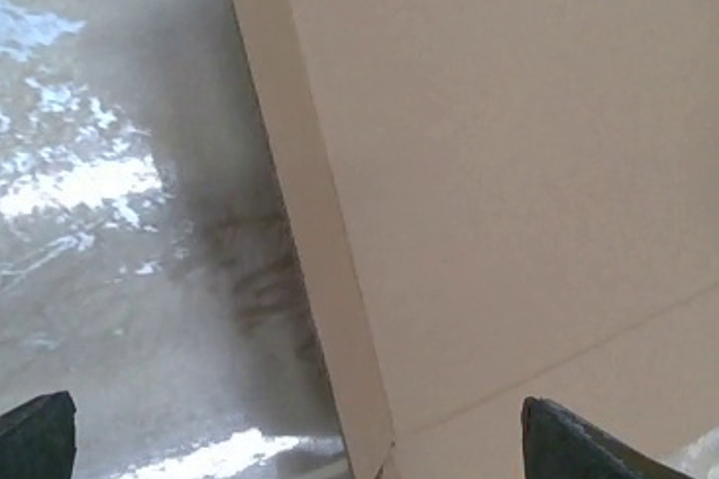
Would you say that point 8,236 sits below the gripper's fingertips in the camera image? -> No.
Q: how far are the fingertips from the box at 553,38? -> 223mm.
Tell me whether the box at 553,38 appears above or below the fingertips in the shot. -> Above.
